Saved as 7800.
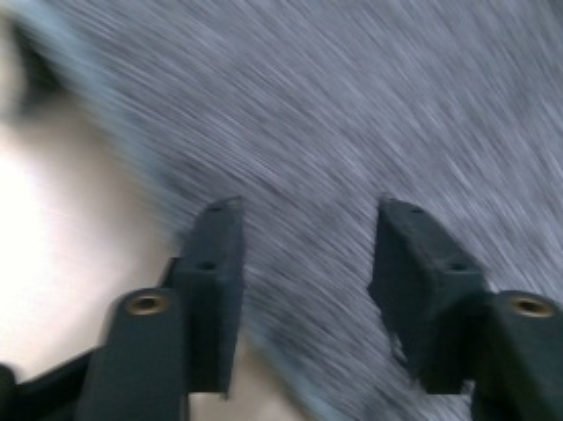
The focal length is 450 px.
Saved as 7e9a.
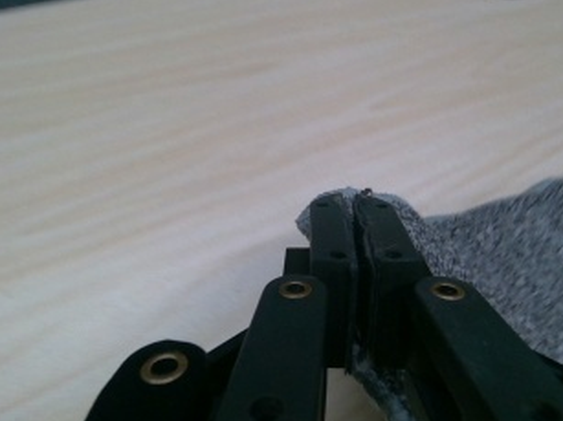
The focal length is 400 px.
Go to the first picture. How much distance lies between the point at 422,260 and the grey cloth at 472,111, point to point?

Looks like 119 mm.

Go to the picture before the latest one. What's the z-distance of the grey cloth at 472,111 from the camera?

Its depth is about 176 mm.

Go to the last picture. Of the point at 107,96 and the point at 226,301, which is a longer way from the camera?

The point at 107,96 lies farther out.

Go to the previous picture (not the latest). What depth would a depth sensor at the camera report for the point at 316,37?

It's 168 mm away.

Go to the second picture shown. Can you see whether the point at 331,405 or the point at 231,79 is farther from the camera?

The more distant is the point at 231,79.

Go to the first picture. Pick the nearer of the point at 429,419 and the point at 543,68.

the point at 429,419

